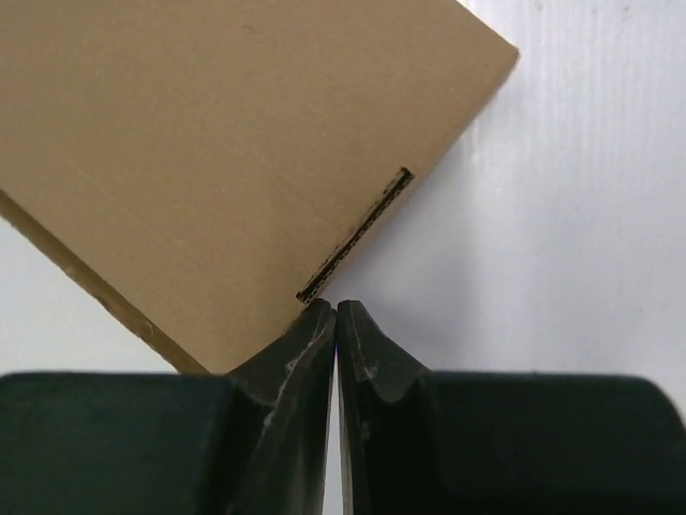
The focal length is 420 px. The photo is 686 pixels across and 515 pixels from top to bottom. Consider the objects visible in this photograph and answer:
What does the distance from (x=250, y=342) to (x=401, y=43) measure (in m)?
0.104

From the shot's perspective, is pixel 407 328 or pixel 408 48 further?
pixel 407 328

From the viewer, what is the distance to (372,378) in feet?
0.252

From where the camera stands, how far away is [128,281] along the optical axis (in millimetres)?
140

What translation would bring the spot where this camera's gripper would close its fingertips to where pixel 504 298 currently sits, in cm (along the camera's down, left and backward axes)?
(-0.2, -6.3, -0.6)

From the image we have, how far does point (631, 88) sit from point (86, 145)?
18.0 centimetres

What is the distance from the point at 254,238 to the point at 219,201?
0.66 inches

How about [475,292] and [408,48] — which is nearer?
[408,48]

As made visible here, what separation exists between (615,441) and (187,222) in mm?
129

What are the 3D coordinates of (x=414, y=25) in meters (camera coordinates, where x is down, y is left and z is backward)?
(-0.068, -0.022, -0.125)

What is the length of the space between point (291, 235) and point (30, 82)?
4.07 inches

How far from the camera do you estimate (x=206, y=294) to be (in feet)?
0.448

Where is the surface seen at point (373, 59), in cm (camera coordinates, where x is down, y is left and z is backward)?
(-5.8, -1.0, -12.6)

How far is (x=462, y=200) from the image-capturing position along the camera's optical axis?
150 millimetres

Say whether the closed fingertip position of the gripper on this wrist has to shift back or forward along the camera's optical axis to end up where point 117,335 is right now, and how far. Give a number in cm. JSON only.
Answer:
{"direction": "forward", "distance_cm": 3.7}

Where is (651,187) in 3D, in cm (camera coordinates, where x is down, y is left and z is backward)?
(-2.2, -10.4, -13.9)

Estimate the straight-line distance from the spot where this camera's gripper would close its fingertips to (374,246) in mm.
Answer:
28

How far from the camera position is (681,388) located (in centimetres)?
15.1

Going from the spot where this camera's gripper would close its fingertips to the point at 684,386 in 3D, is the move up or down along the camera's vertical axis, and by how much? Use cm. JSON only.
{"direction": "down", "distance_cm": 2.9}

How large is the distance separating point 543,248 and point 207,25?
135mm

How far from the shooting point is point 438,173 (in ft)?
0.491

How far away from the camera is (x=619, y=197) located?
142 mm

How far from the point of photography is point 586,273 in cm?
14.8

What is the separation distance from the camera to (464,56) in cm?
12.4
